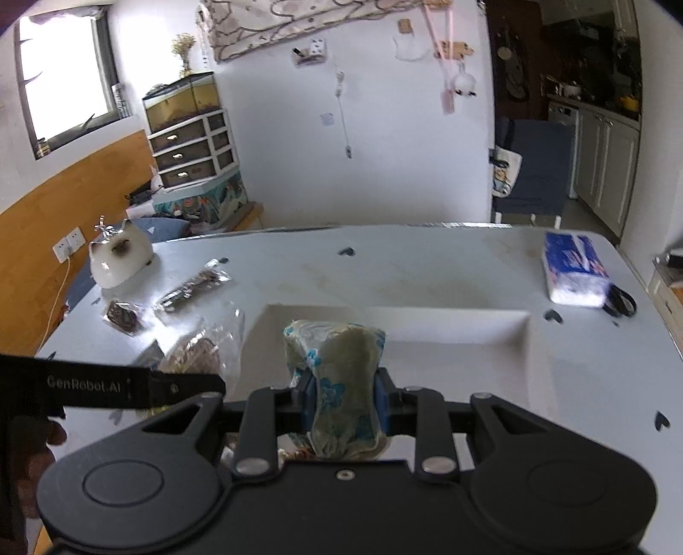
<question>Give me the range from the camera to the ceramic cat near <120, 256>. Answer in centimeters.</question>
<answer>About 60.1 centimeters.</answer>
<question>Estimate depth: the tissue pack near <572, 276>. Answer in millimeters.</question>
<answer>About 345 millimeters.</answer>
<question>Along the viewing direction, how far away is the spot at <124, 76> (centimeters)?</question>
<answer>About 108.8 centimeters.</answer>
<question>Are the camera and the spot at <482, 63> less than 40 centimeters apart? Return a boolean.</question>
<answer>False</answer>
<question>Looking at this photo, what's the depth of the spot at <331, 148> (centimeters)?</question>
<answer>About 128.5 centimeters.</answer>
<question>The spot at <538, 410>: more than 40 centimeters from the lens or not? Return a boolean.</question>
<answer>False</answer>
